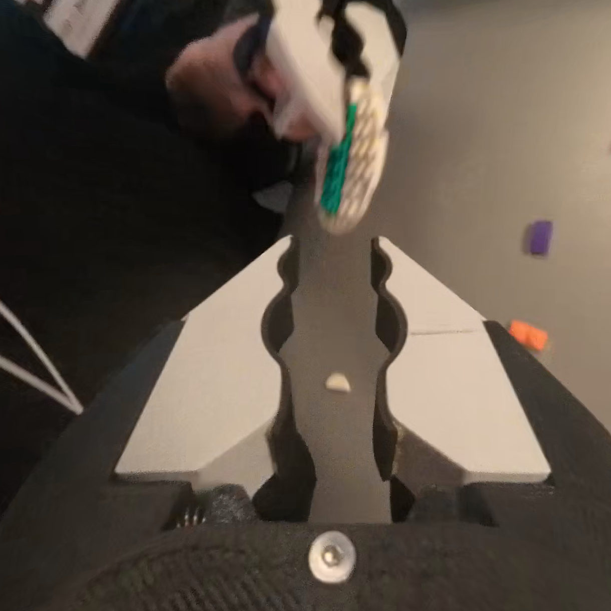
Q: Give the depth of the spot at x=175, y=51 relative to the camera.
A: 37.4 centimetres
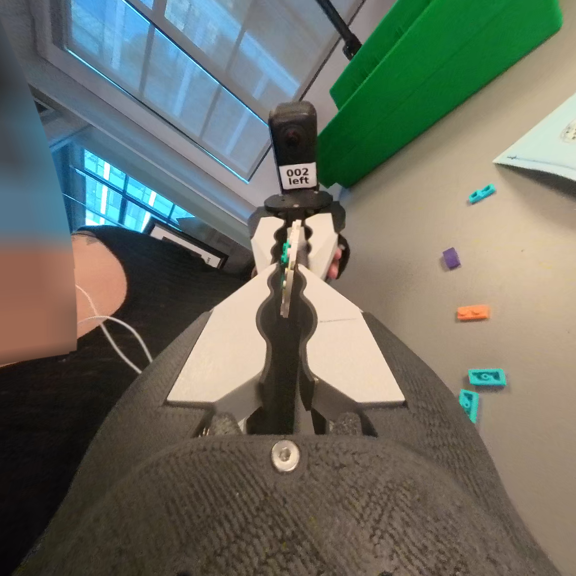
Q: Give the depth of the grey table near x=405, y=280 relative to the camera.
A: 22.3 centimetres
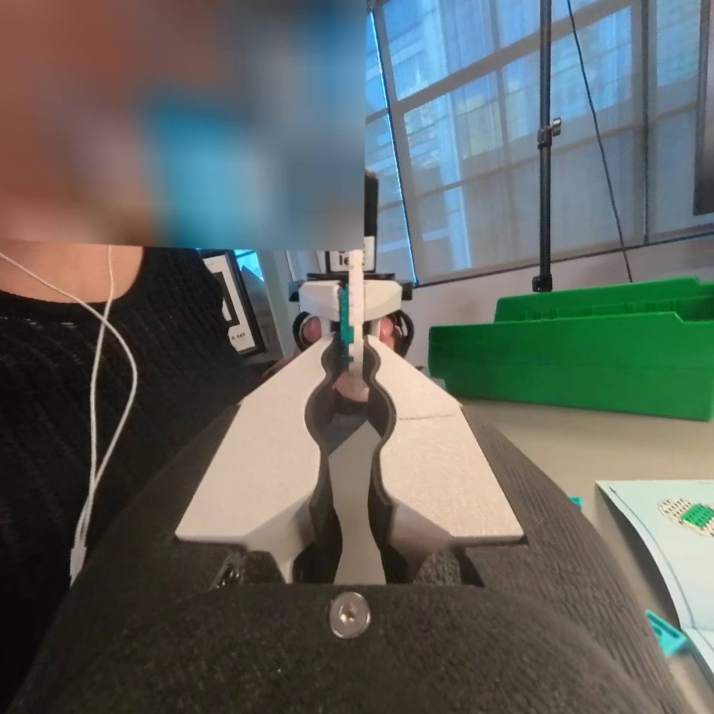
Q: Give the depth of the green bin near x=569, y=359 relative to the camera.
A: 37.0 centimetres
